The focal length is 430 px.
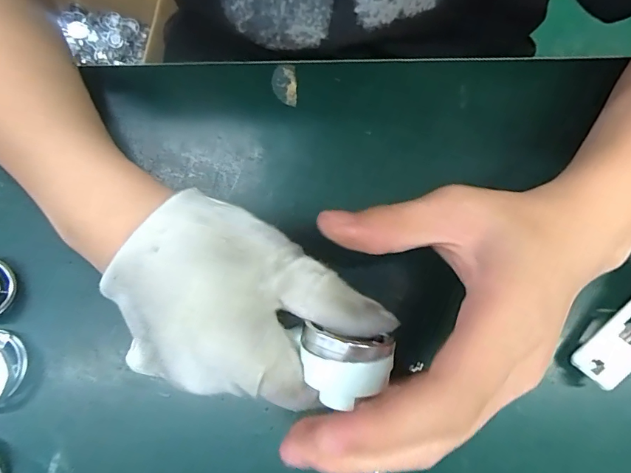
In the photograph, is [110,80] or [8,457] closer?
[8,457]

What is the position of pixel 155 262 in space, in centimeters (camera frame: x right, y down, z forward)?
(-6.6, 1.1, 17.5)

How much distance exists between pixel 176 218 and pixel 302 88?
0.488 feet

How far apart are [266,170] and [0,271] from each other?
16.5 cm

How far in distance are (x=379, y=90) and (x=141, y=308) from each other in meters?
0.206

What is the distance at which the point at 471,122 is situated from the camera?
28.8cm

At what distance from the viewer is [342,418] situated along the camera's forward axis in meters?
0.133

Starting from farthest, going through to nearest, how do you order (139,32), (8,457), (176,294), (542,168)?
1. (139,32)
2. (542,168)
3. (8,457)
4. (176,294)

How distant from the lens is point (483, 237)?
0.167m

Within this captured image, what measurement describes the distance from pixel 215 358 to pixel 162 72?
0.707 ft

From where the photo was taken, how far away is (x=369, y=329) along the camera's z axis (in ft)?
0.591

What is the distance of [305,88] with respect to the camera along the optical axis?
11.35 inches

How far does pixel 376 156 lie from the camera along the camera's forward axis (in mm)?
280

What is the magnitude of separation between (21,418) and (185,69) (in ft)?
0.772

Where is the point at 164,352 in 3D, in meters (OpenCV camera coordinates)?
(-0.063, 0.048, 0.177)

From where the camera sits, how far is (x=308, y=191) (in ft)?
0.899

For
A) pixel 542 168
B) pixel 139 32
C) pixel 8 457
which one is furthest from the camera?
pixel 139 32

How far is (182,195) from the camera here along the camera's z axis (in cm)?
19.1

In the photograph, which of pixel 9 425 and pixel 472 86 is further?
pixel 472 86

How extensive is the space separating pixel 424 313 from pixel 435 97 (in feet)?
0.469

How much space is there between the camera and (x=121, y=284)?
0.596 ft

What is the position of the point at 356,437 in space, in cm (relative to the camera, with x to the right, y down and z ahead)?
(1.2, 6.0, 12.9)

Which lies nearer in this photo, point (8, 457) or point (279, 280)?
point (279, 280)
